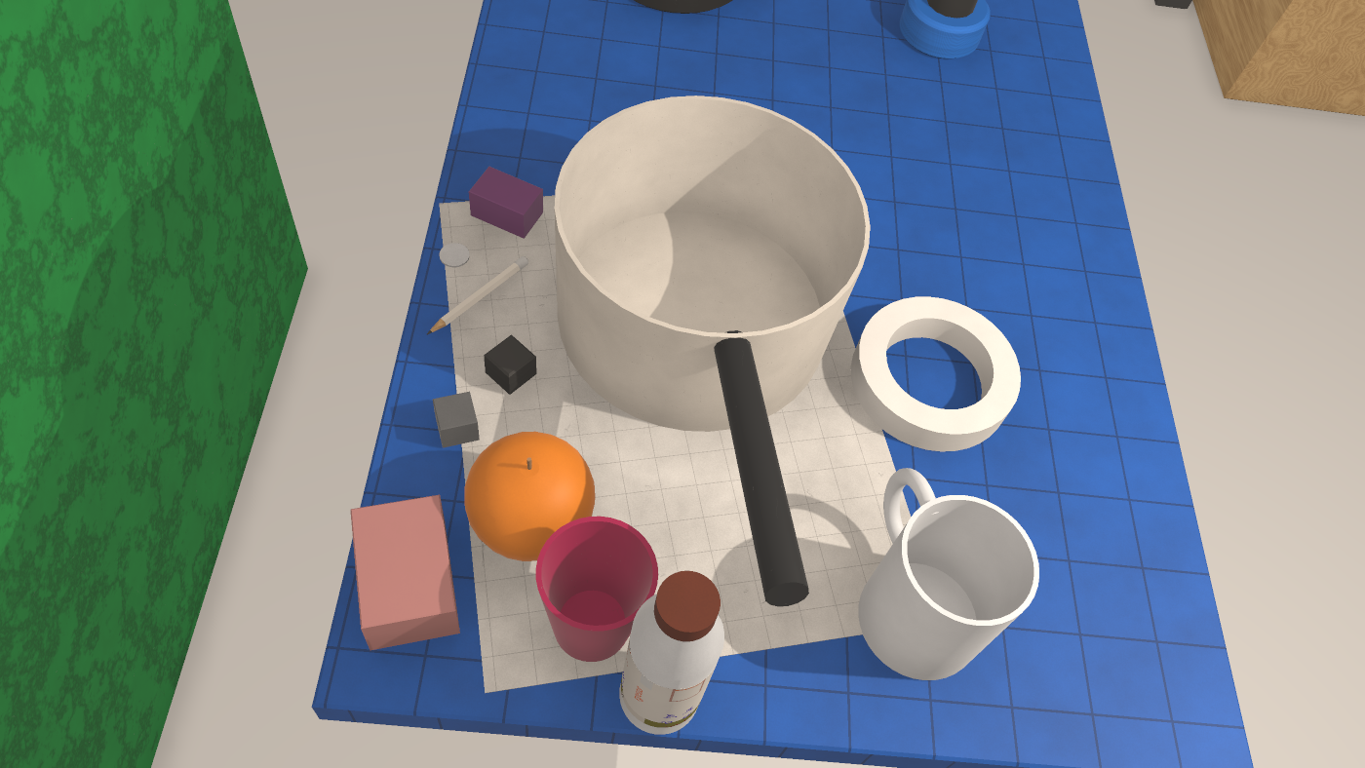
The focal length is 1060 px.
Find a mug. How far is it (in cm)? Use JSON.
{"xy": [954, 572], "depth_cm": 66.6}
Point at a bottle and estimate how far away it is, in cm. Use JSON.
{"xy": [672, 653], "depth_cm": 50.6}
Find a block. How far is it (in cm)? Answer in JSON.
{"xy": [404, 572], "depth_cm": 60.0}
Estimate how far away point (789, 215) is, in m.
0.776
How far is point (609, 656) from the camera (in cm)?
62.1
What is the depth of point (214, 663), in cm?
132.4
